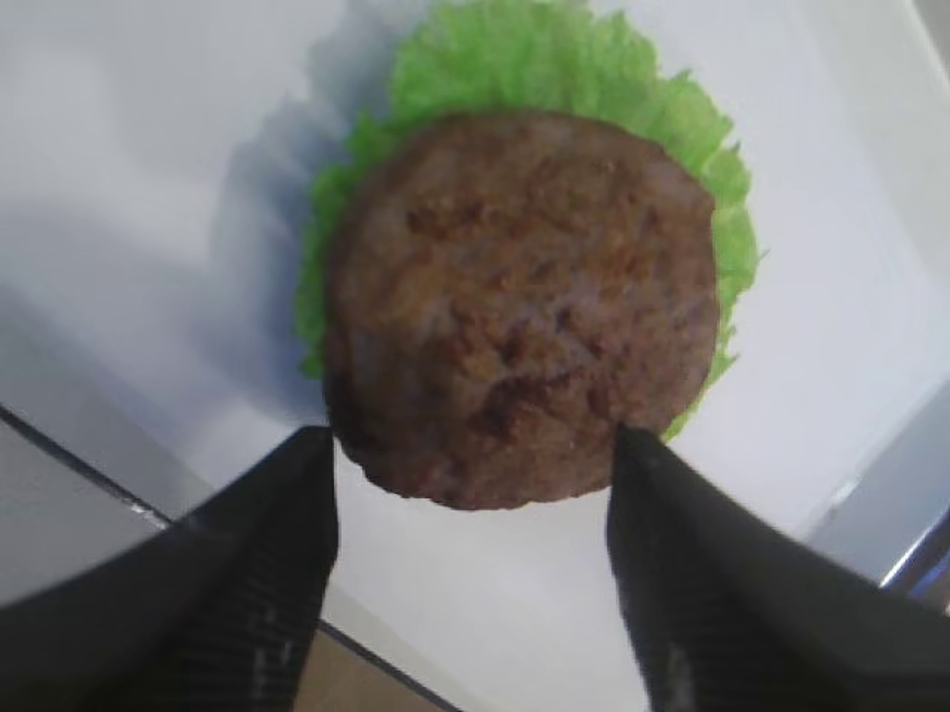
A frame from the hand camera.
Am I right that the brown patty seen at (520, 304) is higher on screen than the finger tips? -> yes
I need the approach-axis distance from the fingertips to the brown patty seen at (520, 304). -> 0.033 m
